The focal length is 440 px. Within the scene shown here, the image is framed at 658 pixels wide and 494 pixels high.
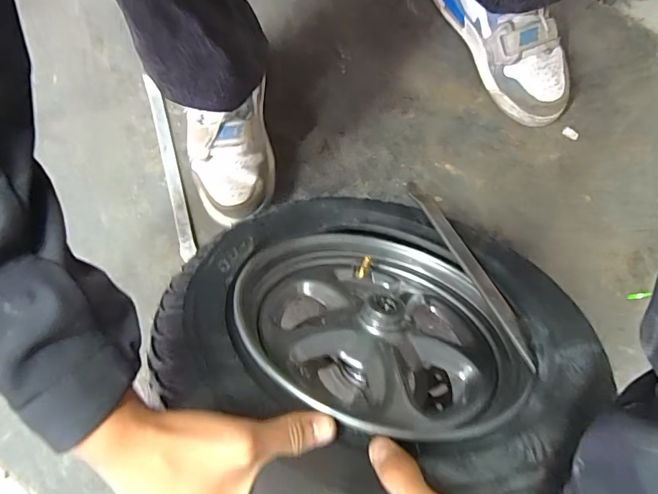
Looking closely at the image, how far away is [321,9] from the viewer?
663 millimetres

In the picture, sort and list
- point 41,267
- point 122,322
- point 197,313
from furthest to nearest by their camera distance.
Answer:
point 197,313 → point 122,322 → point 41,267

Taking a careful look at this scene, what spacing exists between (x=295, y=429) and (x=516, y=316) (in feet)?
0.76

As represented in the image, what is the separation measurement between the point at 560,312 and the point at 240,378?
28.1cm

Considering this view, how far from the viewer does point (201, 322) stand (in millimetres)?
351

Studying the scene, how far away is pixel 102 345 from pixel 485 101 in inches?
23.06

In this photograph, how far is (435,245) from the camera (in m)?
0.46

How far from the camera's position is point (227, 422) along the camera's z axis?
246 millimetres

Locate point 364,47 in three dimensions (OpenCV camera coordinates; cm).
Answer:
(5.3, -29.6, 64.7)

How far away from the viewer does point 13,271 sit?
212 mm

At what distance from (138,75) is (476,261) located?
0.53m

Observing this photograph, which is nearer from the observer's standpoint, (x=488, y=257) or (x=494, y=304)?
(x=494, y=304)

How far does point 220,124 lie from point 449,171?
0.31 meters

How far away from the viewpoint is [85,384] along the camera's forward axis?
0.22m

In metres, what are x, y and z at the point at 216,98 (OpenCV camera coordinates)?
(-0.108, -0.143, 0.420)

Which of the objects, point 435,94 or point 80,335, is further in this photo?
point 435,94

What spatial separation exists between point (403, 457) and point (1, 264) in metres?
0.24

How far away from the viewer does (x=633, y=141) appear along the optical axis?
612mm

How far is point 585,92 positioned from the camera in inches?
24.62

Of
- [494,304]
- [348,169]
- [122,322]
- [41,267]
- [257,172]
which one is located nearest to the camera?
[41,267]

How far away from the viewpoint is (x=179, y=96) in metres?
0.43

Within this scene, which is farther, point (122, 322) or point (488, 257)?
point (488, 257)

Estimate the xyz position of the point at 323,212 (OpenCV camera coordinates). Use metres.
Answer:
(-0.006, -0.039, 0.497)
